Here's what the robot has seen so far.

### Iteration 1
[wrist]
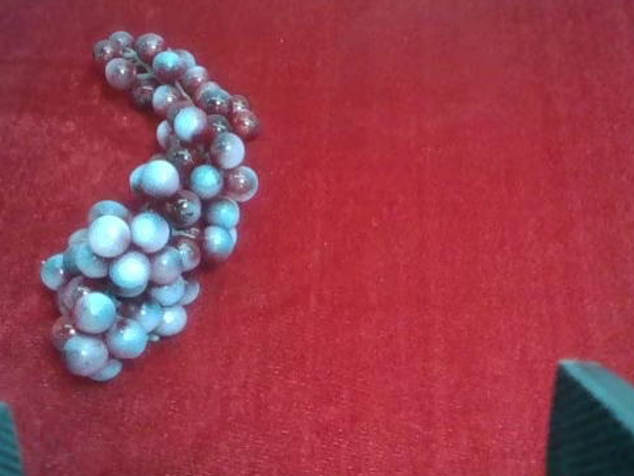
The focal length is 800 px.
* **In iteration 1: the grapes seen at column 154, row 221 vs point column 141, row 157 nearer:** grapes seen at column 154, row 221

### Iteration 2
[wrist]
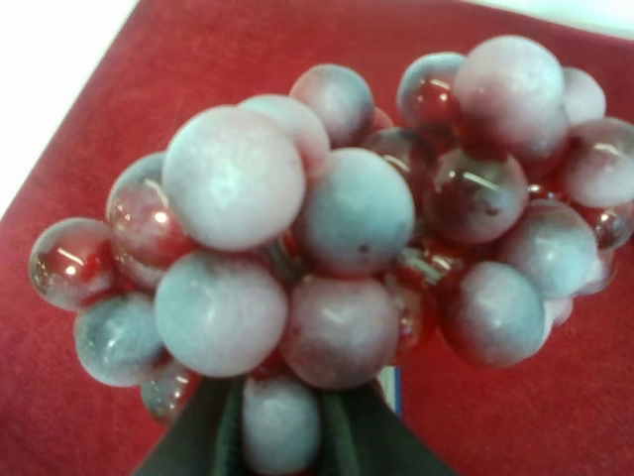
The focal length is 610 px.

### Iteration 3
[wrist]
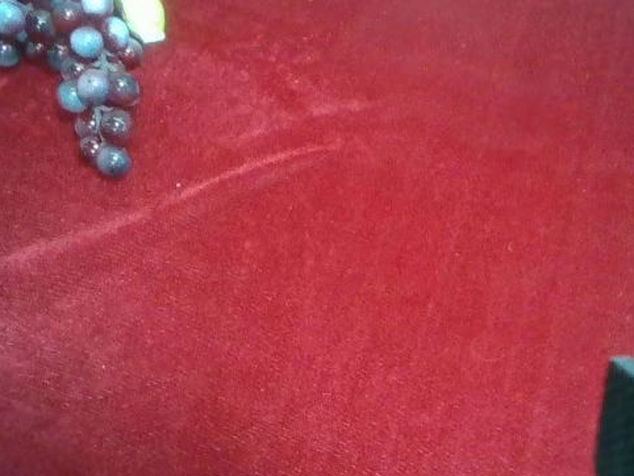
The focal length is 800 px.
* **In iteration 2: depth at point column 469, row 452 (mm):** 391
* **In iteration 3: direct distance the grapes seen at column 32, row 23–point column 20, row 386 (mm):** 233
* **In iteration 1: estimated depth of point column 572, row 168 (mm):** 474
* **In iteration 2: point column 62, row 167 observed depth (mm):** 643
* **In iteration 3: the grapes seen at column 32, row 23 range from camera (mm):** 508
